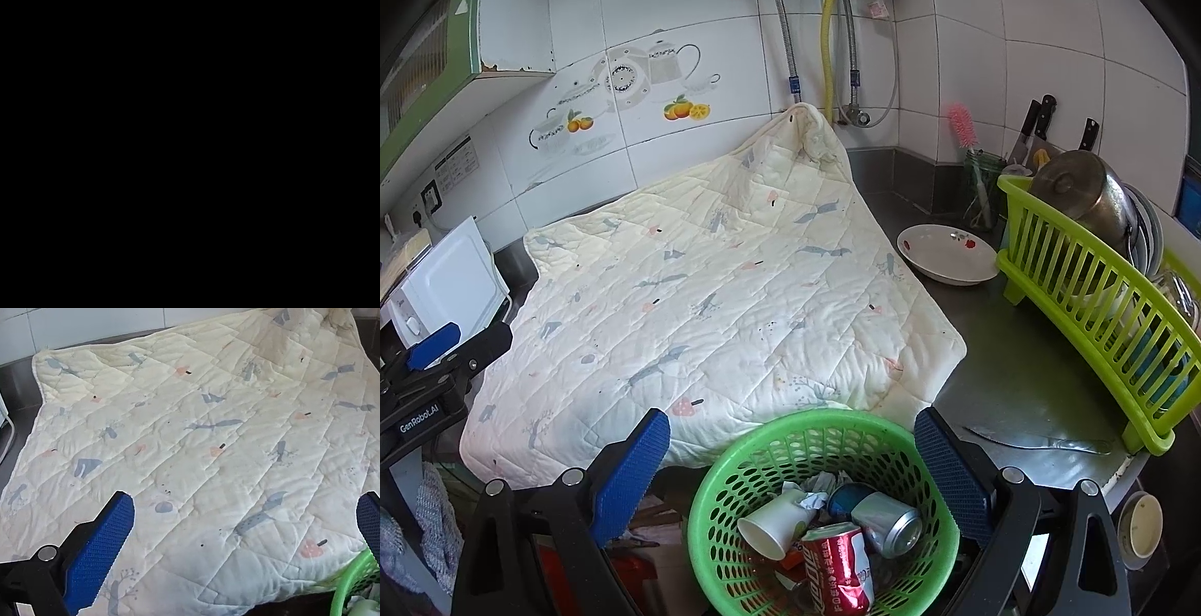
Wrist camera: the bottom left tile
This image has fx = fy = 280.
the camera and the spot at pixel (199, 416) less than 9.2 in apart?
no
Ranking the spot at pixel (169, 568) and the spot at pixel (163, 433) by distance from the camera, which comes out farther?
the spot at pixel (163, 433)
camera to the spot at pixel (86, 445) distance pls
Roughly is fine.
~19 in
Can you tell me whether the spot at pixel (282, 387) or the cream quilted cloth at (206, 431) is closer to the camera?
the cream quilted cloth at (206, 431)
